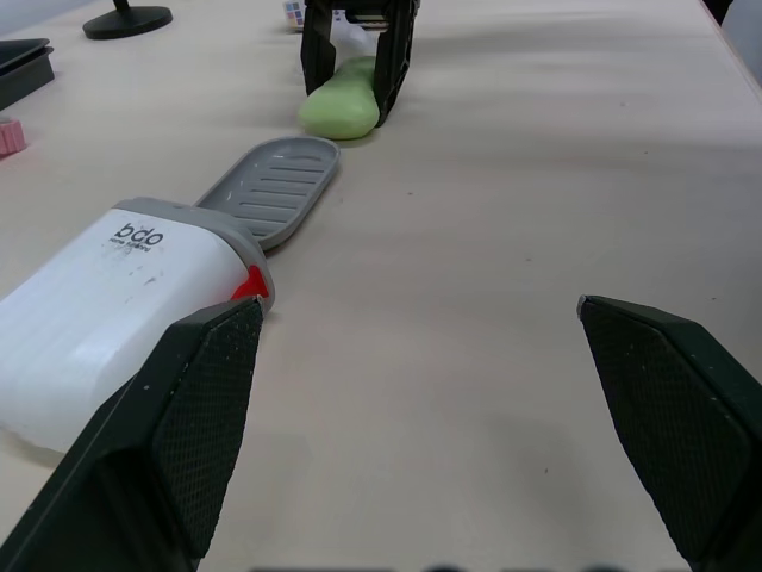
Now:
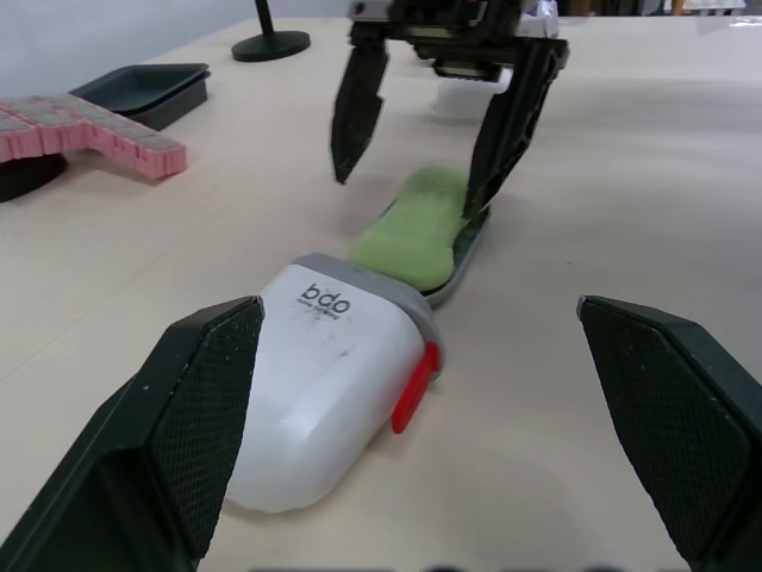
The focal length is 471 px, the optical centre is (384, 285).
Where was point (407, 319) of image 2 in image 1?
[224, 244]
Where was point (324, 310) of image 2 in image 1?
[136, 244]
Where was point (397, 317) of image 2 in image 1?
[212, 242]
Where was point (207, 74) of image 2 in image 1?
[49, 50]
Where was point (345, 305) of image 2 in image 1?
[159, 237]
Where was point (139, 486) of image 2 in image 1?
on the gripper
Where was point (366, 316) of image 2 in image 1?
[179, 244]
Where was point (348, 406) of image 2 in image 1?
[156, 331]
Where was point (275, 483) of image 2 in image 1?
[78, 415]
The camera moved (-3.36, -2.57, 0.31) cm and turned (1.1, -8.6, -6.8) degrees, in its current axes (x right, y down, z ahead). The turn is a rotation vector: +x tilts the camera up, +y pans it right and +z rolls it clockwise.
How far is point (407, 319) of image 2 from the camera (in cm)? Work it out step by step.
In image 1: (224, 244)
Lens distortion: small
Corrected for the turn = (224, 244) rotated by (-1.1, 8.6, 6.8) degrees = (305, 241)
Parallax in x = 305 - 407 = -102 px
Pixels from centre = 305 - 384 = -79 px
Depth = (focal length * move right - pixels from centre * move ahead) / parallax = (471 * (-3.36) - (-79) * 0.31) / (-102) = (-1582.56 - (-24.49)) / (-102) = -1558.07 / (-102) = 15.3 cm
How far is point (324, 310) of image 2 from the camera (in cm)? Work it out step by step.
In image 1: (136, 244)
Lens distortion: small
Corrected for the turn = (136, 244) rotated by (-1.1, 8.6, 6.8) degrees = (226, 232)
Parallax in x = 226 - 324 = -98 px
Pixels from centre = 226 - 384 = -158 px
Depth = (focal length * move right - pixels from centre * move ahead) / parallax = (471 * (-3.36) - (-158) * 0.31) / (-98) = (-1582.56 - (-48.98)) / (-98) = -1533.58 / (-98) = 15.6 cm
